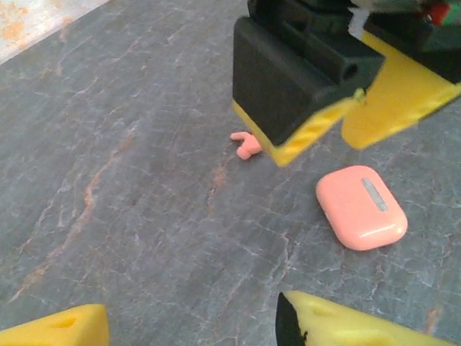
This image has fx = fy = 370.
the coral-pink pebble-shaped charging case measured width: 44 millimeters
